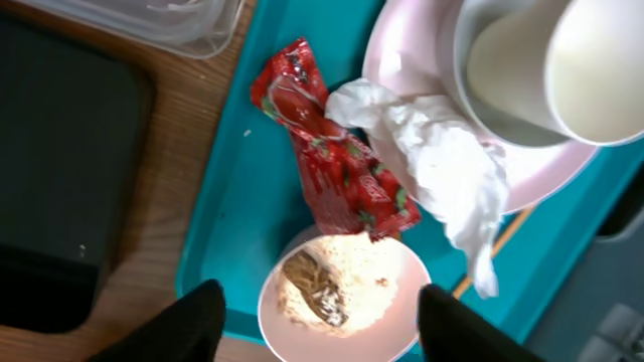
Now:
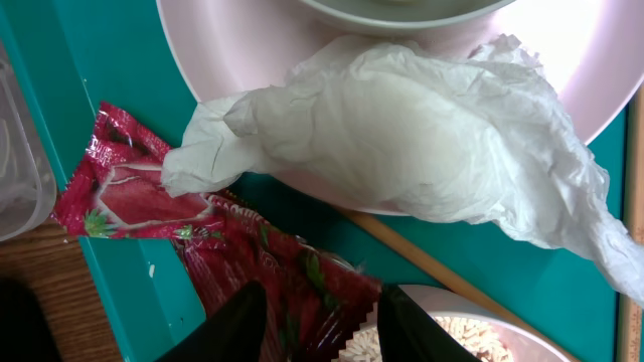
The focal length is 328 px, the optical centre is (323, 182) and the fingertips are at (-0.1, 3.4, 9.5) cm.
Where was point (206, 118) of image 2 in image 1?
[365, 89]
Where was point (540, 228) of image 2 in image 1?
[459, 237]
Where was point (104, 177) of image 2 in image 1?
[274, 78]
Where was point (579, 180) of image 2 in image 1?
[491, 225]
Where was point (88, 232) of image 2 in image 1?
[263, 108]
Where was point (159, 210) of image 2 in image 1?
[300, 119]
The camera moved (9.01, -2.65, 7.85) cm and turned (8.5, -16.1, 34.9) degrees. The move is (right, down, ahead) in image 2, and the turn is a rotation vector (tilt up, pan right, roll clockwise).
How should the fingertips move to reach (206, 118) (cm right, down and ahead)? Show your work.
Match in image 1: (365, 89)
Lens distortion: small
Corrected for the turn = (365, 89) rotated by (-8.5, 16.1, -34.9) degrees = (406, 99)
Disparity in x = 406 - 206 = 200 px
Pixels from centre = 406 - 323 = 83 px
Depth = (focal length * move right - pixels from centre * move ahead) / disparity = (328 * 9.01 - 83 * 7.85) / 200 = (2955.28 - 651.55) / 200 = 2303.73 / 200 = 11.5 cm
Right of the camera = (x - centre x) * depth / focal length = (206 - 323) * 11.5 / 328 = -4.1 cm
Down from the camera = (y - centre y) * depth / focal length = (118 - 182) * 11.5 / 328 = -2.2 cm
From the fingertips = (right, down, depth) - fingertips = (-4.1, -2.2, 11.5) - (-0.1, 3.4, 9.5) = (-4.0, -5.6, 2.0) cm
Is that point where the fingertips would close? no
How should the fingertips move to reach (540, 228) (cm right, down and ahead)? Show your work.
Match in image 1: (459, 237)
Lens distortion: small
Corrected for the turn = (459, 237) rotated by (-8.5, 16.1, -34.9) degrees = (609, 162)
Disparity in x = 609 - 540 = 69 px
Pixels from centre = 609 - 323 = 286 px
Depth = (focal length * move right - pixels from centre * move ahead) / disparity = (328 * 9.01 - 286 * 7.85) / 69 = (2955.28 - 2245.1) / 69 = 710.18 / 69 = 10.3 cm
Right of the camera = (x - centre x) * depth / focal length = (540 - 323) * 10.3 / 328 = 6.8 cm
Down from the camera = (y - centre y) * depth / focal length = (228 - 182) * 10.3 / 328 = 1.4 cm
From the fingertips = (right, down, depth) - fingertips = (6.8, 1.4, 10.3) - (-0.1, 3.4, 9.5) = (6.9, -2.0, 0.8) cm
Is that point where the fingertips would close? no
